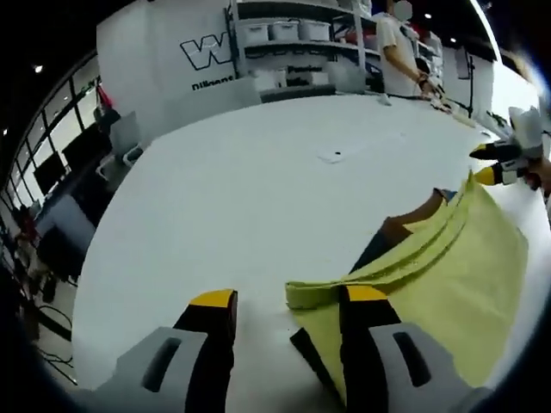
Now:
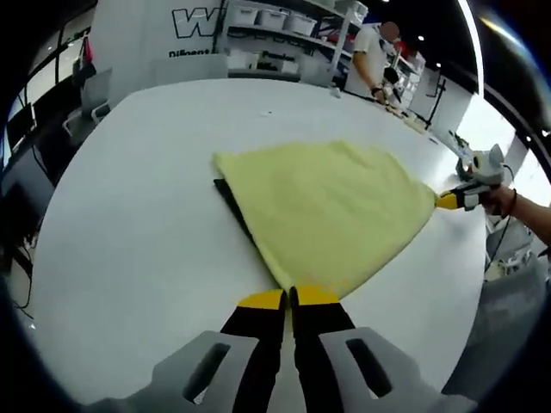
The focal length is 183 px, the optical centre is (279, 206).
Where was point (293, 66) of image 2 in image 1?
[323, 76]
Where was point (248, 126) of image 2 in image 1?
[316, 184]
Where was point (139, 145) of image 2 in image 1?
[161, 239]
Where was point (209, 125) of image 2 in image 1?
[258, 191]
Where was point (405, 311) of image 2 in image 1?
out of view
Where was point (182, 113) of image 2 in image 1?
[215, 168]
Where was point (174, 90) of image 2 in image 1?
[203, 130]
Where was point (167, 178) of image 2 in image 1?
hidden
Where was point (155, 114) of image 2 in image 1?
[180, 172]
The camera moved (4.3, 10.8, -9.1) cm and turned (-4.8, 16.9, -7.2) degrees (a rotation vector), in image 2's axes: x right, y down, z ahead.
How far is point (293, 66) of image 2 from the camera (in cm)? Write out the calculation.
In image 1: (323, 76)
Lens distortion: too large to triangulate
Estimated depth ≈ 177.7 cm
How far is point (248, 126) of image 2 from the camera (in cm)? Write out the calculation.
In image 1: (316, 184)
Lens distortion: too large to triangulate
Estimated depth ≈ 32.3 cm
